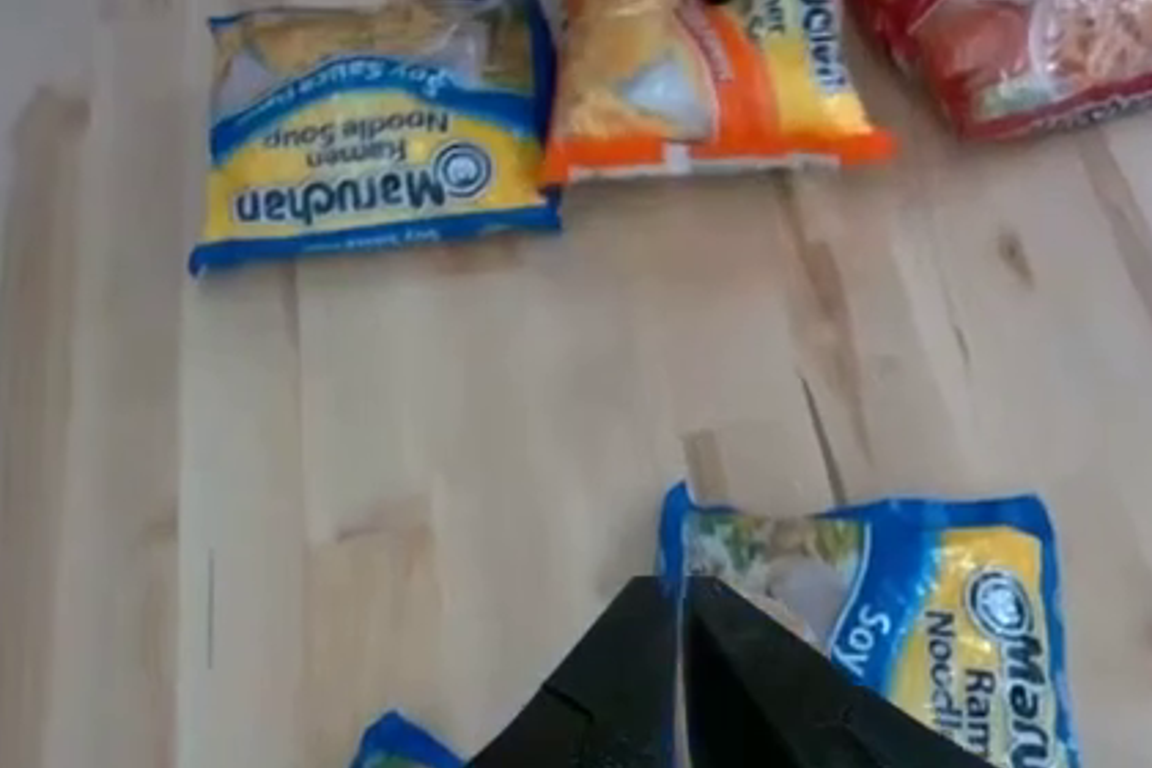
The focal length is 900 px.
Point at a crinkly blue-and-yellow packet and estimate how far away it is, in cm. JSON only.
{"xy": [377, 105], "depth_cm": 32.2}
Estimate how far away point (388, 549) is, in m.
0.30
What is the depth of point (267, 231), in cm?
32.5
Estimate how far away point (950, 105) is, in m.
0.32
